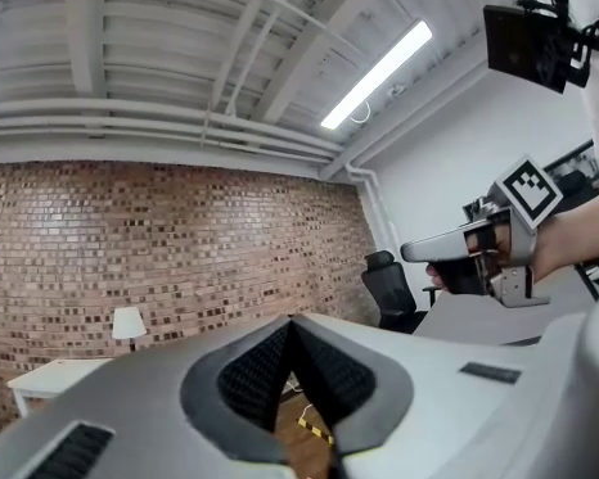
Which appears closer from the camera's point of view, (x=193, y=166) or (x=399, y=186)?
(x=193, y=166)

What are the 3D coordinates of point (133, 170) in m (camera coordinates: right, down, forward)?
(-1.417, -0.570, 1.236)

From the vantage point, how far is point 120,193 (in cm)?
114.7

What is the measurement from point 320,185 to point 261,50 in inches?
68.73

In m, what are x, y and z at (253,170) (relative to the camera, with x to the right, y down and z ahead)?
(-0.492, -0.759, 1.983)

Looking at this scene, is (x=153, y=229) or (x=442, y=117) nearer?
(x=153, y=229)

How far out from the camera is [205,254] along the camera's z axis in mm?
1478

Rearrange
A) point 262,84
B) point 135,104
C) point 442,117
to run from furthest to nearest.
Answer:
point 442,117
point 262,84
point 135,104

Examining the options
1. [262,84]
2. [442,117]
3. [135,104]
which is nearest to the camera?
[135,104]

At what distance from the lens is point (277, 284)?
5.896 feet

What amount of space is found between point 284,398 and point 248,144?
8.329ft

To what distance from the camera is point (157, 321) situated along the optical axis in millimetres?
1138

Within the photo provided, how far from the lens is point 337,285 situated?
7.318 ft

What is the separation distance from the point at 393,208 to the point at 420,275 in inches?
36.78

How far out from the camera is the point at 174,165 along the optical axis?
1.474 m

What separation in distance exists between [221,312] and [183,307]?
30.4 cm

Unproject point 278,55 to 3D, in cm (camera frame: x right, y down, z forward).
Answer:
(-14.2, -155.1, 121.4)

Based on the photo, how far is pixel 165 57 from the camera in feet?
2.924

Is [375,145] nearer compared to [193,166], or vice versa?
[193,166]

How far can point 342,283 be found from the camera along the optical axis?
2290mm

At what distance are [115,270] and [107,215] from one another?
1.442 ft

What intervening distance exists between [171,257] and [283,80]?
1.705 metres

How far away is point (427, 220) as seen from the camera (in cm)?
218.5
